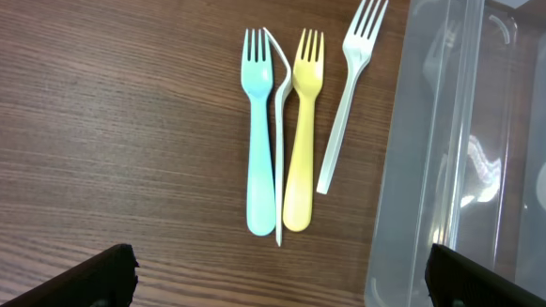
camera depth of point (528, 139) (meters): 0.273
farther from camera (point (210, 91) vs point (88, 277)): point (210, 91)
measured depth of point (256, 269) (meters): 0.230
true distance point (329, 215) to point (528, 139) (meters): 0.205
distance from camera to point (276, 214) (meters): 0.232
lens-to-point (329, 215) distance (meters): 0.242
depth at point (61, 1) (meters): 0.234
